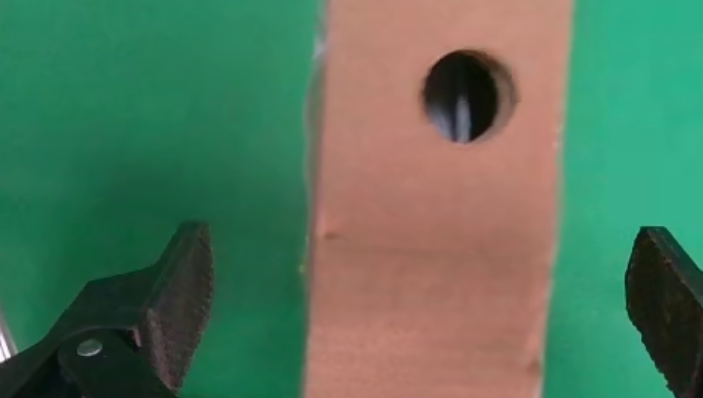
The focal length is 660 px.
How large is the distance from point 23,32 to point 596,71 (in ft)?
1.09

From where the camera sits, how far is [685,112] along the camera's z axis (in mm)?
378

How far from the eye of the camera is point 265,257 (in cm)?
38.5

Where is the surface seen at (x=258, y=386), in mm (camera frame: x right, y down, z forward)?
(-54, 110, 387)

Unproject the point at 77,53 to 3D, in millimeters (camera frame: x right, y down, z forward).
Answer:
(-155, -83, 381)

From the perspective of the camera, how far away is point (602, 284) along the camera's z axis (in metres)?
0.39

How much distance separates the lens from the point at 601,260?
0.39 m

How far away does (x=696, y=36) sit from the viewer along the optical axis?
0.38m

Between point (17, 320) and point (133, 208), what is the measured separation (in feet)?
0.31

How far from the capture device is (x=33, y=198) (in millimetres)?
386

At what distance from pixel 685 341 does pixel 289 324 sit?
0.942 ft

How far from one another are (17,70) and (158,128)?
3.42 inches

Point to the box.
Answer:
(440, 153)

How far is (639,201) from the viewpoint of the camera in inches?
15.04

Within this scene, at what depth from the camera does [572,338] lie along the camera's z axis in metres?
0.39
